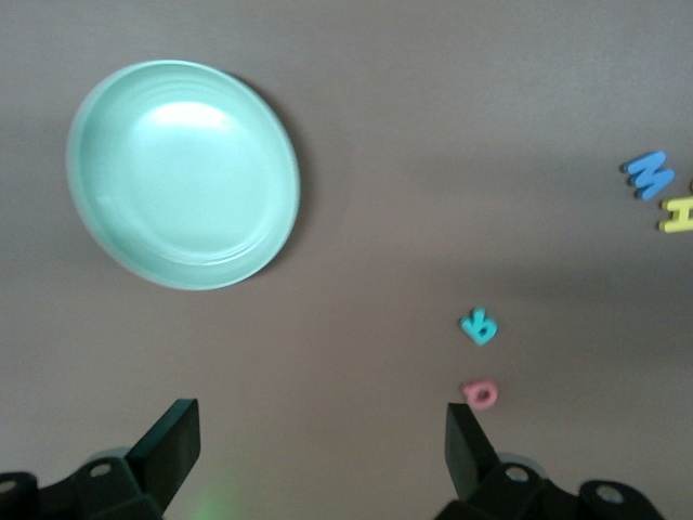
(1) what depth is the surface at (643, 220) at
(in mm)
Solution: 394 millimeters
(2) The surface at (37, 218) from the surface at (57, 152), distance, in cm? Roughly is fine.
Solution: 7 centimeters
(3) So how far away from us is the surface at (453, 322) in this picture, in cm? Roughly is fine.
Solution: 43 centimeters
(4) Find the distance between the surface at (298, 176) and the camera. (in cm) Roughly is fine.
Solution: 38 centimeters
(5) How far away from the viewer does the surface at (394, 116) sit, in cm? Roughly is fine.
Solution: 37 centimeters
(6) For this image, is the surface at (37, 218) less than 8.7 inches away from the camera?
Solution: No
